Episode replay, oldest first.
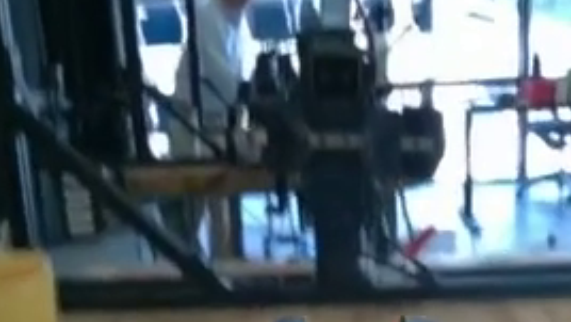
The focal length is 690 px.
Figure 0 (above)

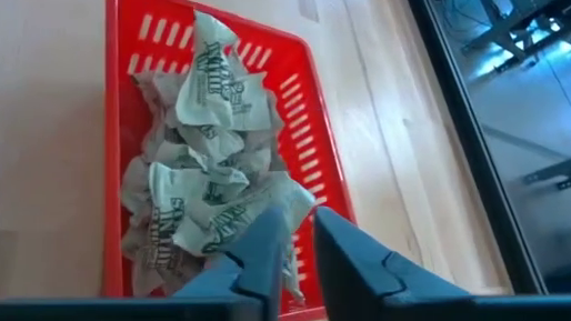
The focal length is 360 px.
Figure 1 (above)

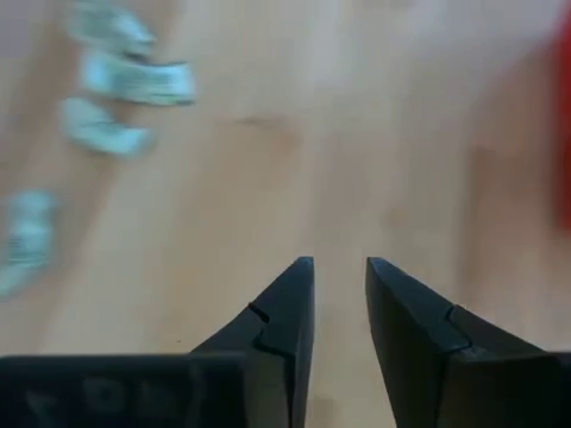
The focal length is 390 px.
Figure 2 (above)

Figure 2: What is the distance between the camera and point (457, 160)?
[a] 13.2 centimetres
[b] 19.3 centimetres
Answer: [b]
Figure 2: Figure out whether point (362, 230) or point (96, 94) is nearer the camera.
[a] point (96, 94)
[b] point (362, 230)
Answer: [b]
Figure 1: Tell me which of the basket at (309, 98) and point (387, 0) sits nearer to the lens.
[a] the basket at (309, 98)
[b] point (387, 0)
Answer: [a]
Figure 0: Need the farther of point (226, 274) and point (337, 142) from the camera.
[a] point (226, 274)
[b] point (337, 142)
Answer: [a]
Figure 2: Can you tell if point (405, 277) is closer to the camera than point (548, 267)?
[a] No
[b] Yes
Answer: [b]
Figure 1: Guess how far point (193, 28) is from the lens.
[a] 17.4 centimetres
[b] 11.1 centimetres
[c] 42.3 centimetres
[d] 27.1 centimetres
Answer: [a]
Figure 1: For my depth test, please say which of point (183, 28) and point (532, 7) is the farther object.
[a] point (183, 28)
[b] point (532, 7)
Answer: [b]
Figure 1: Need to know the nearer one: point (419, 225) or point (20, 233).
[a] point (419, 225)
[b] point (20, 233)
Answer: [b]
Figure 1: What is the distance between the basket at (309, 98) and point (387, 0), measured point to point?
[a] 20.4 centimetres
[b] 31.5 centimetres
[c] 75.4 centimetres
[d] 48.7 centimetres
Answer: [b]
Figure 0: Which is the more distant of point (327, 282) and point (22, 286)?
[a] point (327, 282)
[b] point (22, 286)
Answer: [a]
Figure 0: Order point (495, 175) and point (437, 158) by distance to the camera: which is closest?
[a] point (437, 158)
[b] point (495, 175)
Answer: [a]
